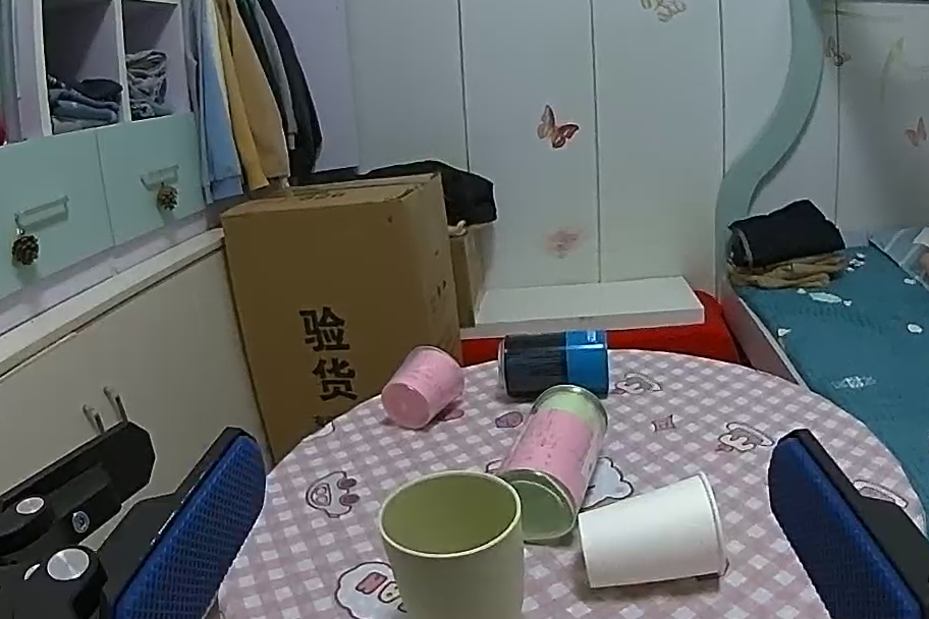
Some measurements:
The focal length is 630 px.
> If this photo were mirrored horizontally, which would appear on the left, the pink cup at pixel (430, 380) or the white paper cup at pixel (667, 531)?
the white paper cup
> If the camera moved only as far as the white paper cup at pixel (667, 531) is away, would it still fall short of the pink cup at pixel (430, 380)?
yes
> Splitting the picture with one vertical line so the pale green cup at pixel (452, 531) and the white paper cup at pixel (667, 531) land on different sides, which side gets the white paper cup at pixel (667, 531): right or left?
right
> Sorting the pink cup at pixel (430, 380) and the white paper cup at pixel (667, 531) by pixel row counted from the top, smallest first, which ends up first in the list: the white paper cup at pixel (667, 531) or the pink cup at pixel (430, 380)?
the pink cup
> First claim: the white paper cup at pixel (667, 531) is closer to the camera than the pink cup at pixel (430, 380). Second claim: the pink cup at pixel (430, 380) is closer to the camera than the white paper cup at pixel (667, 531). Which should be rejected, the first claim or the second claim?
the second claim
